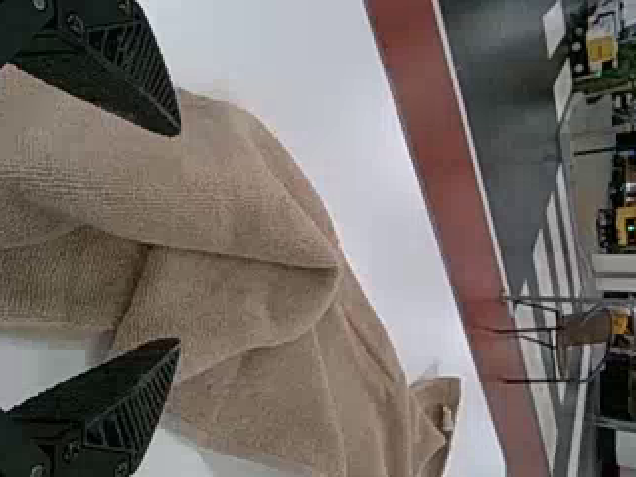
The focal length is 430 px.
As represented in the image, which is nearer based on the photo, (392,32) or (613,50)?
(392,32)

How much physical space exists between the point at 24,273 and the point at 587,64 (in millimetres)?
9275

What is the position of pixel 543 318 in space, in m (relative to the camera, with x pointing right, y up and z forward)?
(2.384, -0.853, 4.383)

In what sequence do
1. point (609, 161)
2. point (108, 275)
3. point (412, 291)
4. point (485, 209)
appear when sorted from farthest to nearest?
point (609, 161)
point (485, 209)
point (412, 291)
point (108, 275)

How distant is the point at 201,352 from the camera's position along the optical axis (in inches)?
10.92

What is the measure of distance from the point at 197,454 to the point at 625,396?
27.154ft

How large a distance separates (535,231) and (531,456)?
7.371 ft

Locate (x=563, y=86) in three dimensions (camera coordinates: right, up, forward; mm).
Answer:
(3939, 2446, 6602)

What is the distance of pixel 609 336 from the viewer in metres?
3.27

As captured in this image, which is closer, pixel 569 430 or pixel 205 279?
pixel 205 279

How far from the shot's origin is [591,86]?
7276mm

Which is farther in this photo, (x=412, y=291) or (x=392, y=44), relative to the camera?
(x=392, y=44)

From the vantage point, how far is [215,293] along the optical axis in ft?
0.96

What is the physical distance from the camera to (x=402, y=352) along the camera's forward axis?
1.725 ft

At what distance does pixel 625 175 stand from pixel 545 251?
18.203 feet

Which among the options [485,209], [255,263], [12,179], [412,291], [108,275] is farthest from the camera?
[485,209]

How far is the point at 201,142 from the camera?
0.28m

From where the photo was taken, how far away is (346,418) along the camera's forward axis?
406 mm

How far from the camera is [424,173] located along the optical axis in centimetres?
242.6

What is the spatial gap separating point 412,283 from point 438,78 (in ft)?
8.02

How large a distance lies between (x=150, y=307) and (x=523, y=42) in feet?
17.70

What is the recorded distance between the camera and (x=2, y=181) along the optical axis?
21.1 cm

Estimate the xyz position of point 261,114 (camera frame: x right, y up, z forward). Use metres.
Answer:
(-0.047, 0.105, 0.367)
